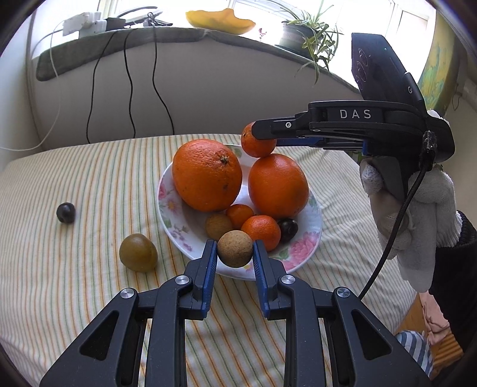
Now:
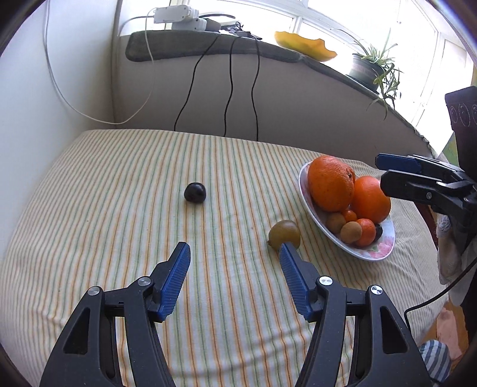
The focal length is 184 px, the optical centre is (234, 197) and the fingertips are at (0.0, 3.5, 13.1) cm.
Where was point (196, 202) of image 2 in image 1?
[68, 222]
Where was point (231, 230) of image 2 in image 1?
[92, 248]
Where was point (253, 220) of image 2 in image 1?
[115, 235]
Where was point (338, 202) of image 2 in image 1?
[205, 201]
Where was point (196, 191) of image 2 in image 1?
[62, 212]
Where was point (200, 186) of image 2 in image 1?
[68, 206]
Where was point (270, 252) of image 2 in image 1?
[128, 271]
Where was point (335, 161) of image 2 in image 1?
[197, 146]
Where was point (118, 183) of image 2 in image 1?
[22, 212]
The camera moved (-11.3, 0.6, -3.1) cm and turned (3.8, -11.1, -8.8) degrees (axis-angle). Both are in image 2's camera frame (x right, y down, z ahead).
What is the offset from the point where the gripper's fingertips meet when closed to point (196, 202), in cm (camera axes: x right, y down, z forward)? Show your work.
Match in image 1: (68, 222)
Lens distortion: too large to triangulate
Depth ≈ 19.6 cm
Right of the camera = (x - centre x) × depth / focal length = (196 - 234) × 19.6 / 184 = -4.0 cm
Down from the camera = (y - centre y) × depth / focal length = (202 - 197) × 19.6 / 184 = 0.5 cm
Offset = (right, down, depth) - fingertips = (-4.0, 0.5, 19.6) - (0.0, 3.5, 13.1) = (-4.0, -3.0, 6.5) cm
Would closing now pinch that exact spot? no
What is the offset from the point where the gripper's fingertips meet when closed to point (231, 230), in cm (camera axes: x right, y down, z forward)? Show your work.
Match in image 1: (92, 248)
Lens distortion: too large to triangulate
Depth ≈ 18.5 cm
Right of the camera = (x - centre x) × depth / focal length = (231 - 234) × 18.5 / 184 = -0.3 cm
Down from the camera = (y - centre y) × depth / focal length = (230 - 197) × 18.5 / 184 = 3.3 cm
Offset = (right, down, depth) - fingertips = (-0.3, 3.3, 18.5) - (0.0, 3.5, 13.1) = (-0.3, -0.2, 5.4) cm
Would closing now pinch that exact spot? no
